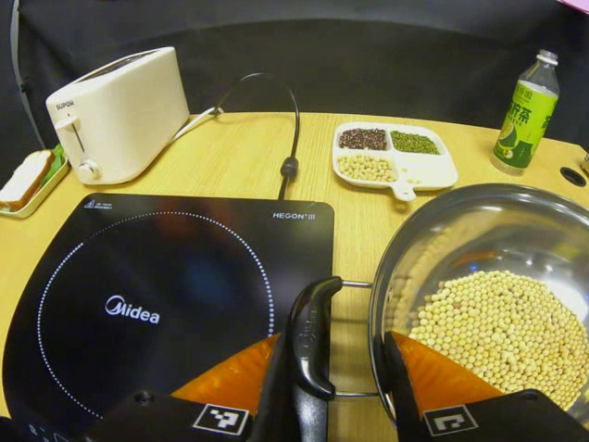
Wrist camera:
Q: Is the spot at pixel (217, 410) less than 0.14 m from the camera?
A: yes
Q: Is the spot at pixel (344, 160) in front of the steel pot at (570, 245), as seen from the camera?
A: no
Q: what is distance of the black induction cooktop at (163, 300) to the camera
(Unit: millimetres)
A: Maybe 180 mm.
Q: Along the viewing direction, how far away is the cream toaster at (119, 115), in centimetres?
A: About 29.4 cm.
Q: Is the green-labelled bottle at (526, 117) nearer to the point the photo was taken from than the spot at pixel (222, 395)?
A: no
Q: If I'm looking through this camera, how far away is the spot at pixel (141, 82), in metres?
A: Approximately 0.315 m.
